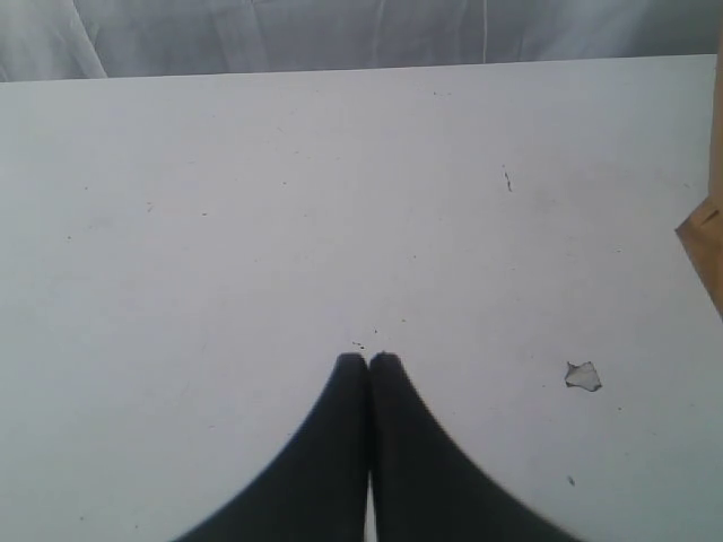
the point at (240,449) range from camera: 315mm
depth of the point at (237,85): 683mm
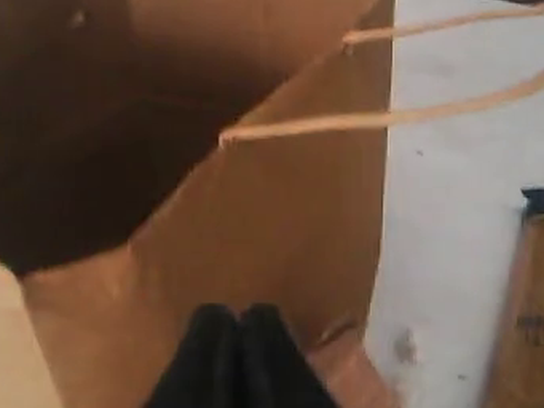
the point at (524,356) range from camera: 431mm
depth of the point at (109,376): 212mm
